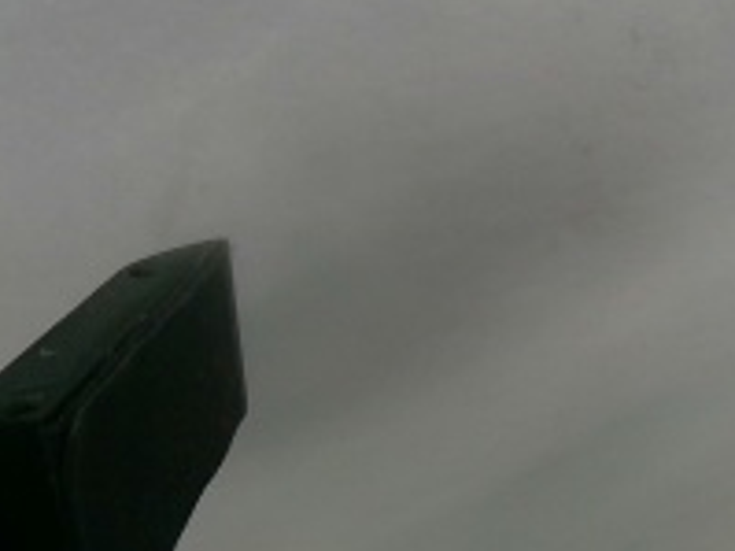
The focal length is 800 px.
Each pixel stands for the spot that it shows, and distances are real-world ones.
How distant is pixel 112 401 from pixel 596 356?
9.5 cm

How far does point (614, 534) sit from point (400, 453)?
1.82 inches

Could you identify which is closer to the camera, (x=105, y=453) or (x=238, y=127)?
(x=105, y=453)

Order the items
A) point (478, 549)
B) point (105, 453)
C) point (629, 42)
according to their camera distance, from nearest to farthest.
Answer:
point (105, 453)
point (629, 42)
point (478, 549)

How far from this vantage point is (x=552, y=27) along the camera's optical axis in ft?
0.412

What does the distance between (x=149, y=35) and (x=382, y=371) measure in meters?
0.069

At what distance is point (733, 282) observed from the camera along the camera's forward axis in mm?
138

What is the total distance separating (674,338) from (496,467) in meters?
0.041

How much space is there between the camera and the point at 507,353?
145 millimetres

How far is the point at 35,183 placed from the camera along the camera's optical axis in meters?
0.140

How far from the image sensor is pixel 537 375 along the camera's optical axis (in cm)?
14.6

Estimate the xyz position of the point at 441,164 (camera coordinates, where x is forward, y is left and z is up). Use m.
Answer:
(0.134, -0.013, 0.019)

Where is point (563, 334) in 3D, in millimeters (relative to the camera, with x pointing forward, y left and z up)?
(143, -36, -11)

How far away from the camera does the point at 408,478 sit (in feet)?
0.506

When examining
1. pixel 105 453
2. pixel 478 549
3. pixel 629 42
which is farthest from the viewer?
pixel 478 549

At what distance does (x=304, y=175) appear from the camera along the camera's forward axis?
0.447 feet

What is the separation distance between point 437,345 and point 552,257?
26mm

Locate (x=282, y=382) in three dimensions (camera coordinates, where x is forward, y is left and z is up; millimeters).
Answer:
(149, 15, -19)

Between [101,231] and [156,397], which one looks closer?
[156,397]

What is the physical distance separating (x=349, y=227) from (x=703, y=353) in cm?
6.9

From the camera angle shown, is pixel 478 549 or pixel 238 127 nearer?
pixel 238 127

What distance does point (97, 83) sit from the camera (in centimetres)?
13.3

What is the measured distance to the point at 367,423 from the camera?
0.151 metres
